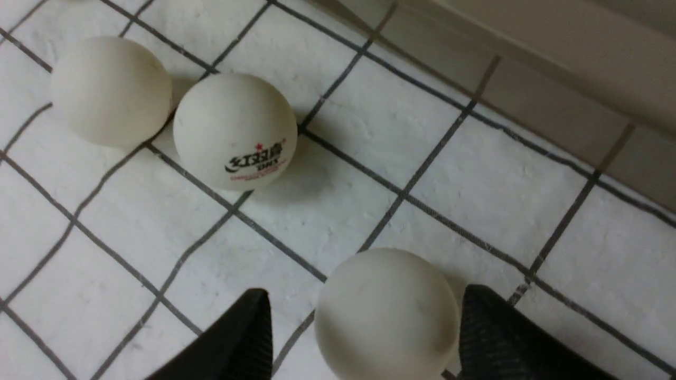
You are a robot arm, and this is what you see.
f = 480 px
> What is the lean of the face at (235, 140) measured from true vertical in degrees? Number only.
62
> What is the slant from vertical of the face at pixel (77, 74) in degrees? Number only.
77
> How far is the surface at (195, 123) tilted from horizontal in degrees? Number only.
20
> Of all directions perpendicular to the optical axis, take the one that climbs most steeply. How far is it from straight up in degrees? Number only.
68
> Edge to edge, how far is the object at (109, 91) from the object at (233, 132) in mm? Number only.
22
